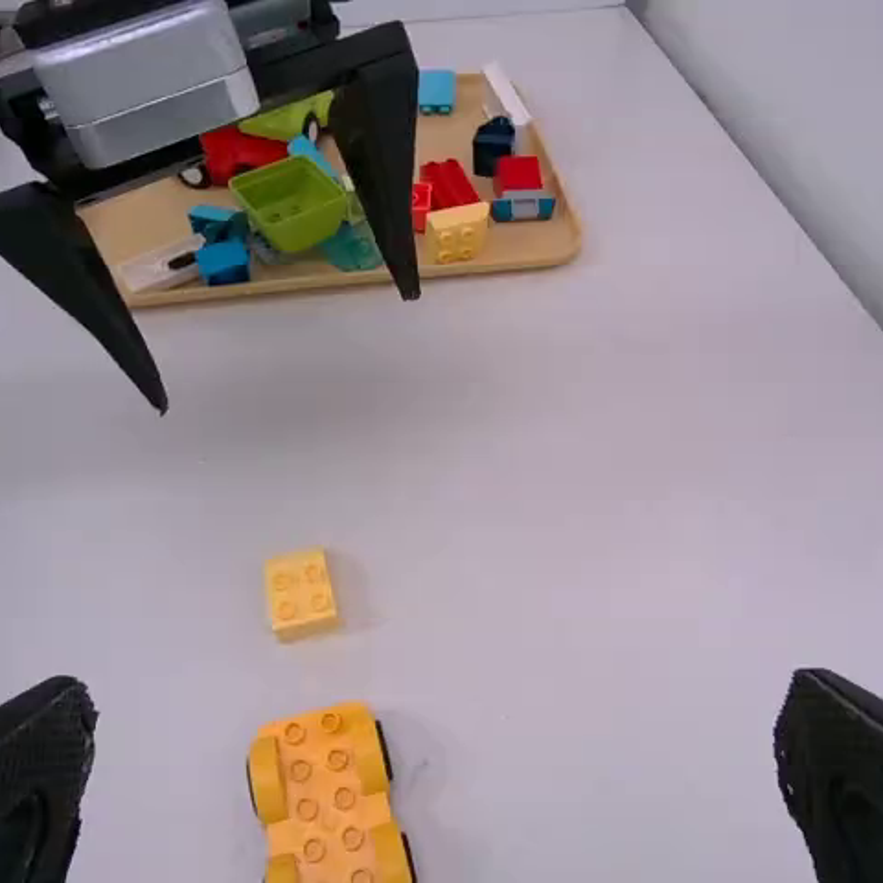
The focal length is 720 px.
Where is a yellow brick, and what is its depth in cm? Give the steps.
Pixel: (458, 229)
Endpoints: (428, 240), (489, 227)
Span in pixels = sqrt((489 - 428)^2 + (240 - 227)^2) = 62 px
True span ≈ 4.6 cm
Distance from the camera = focal length * true span / span in pixels = 720 * 4.6 / 62 = 53.4 cm
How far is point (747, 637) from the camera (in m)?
0.37
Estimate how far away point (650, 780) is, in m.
0.33
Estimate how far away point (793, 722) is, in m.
0.09
